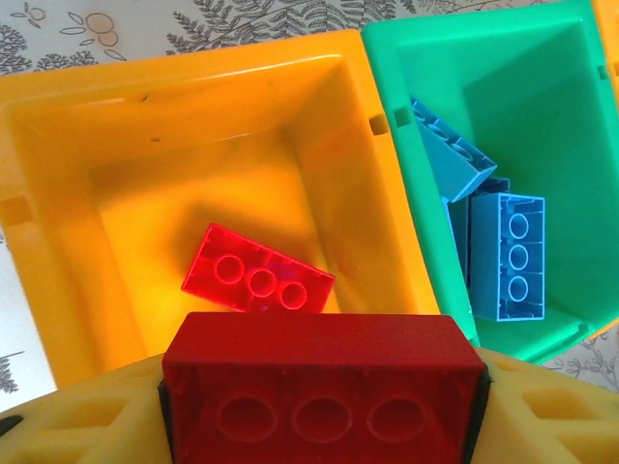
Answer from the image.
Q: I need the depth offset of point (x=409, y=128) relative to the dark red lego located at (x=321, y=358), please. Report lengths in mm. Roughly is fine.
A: 62 mm
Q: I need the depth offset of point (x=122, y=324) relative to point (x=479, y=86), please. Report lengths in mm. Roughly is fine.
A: -75 mm
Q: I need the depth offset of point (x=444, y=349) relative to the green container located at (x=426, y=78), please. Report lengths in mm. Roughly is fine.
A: -108 mm
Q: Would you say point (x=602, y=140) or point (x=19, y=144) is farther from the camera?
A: point (x=602, y=140)
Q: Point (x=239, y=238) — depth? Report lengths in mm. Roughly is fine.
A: 169 mm
